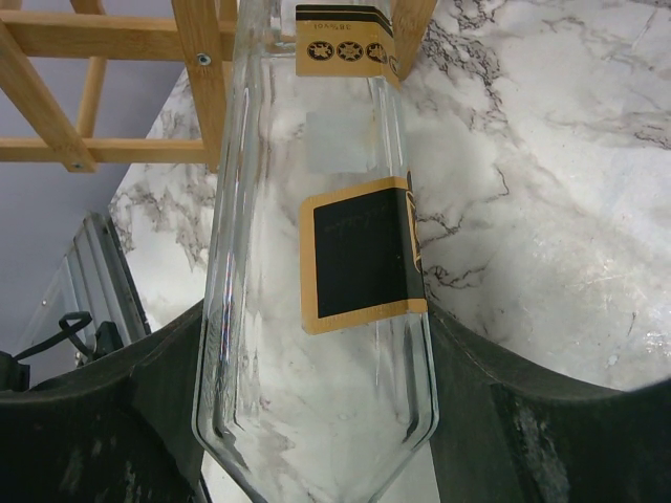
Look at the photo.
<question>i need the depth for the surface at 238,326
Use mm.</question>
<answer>109 millimeters</answer>
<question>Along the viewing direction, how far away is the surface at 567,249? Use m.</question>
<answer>0.163 meters</answer>
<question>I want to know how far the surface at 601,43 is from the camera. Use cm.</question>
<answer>17.5 centimeters</answer>
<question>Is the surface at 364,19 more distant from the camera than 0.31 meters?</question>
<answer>no</answer>
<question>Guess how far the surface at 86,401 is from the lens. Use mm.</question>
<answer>65 millimeters</answer>
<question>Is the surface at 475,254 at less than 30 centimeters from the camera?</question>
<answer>yes</answer>
